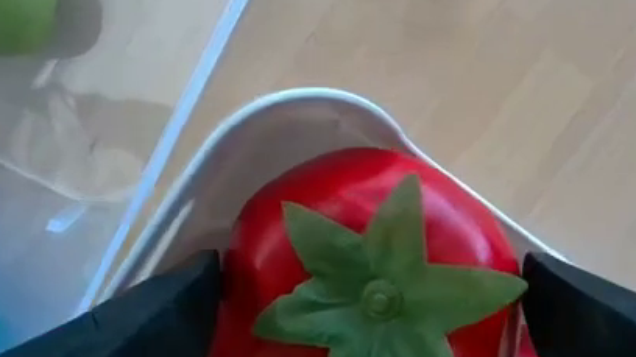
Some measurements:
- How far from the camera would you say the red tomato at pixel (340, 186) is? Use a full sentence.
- The z-distance from the camera to the red tomato at pixel (340, 186) is 9 centimetres.
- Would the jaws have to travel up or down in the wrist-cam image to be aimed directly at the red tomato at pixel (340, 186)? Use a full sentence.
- For pointing at the red tomato at pixel (340, 186), the required shift in the wrist image is up.
